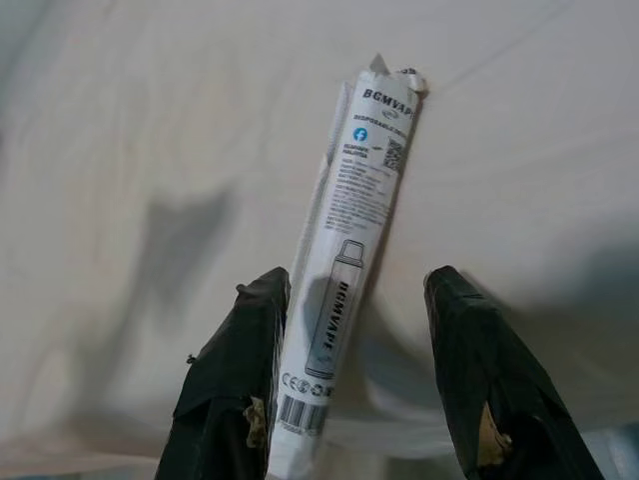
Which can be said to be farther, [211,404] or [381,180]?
[381,180]

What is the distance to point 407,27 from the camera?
131 mm

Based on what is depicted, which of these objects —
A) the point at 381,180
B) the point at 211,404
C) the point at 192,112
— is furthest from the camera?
the point at 192,112

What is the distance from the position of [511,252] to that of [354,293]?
4.3cm

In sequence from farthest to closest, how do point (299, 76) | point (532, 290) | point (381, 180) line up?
point (299, 76)
point (381, 180)
point (532, 290)

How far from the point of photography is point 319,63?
15.8 centimetres

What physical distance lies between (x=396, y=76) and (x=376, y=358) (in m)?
0.087

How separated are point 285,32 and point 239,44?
0.036 meters

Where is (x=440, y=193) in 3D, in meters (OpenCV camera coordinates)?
(0.034, -0.012, 0.114)

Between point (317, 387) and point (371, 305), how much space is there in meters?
0.029

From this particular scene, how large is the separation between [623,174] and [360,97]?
69mm

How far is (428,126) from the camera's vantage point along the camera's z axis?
0.120 meters

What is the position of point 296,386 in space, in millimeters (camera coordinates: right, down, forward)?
(-7, 44, 118)

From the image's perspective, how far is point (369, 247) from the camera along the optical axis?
117 mm

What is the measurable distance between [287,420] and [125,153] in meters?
0.225

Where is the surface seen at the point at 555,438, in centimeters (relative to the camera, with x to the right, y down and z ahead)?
(3.5, 3.0, 5.9)

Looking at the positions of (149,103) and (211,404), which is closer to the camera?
(211,404)

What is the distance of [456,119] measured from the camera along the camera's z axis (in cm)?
11.5

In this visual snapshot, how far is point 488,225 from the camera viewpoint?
0.104m

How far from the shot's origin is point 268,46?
0.185 m

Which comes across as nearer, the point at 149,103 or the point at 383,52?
the point at 383,52

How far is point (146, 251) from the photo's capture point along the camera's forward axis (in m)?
0.225

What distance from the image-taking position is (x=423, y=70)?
0.407 feet
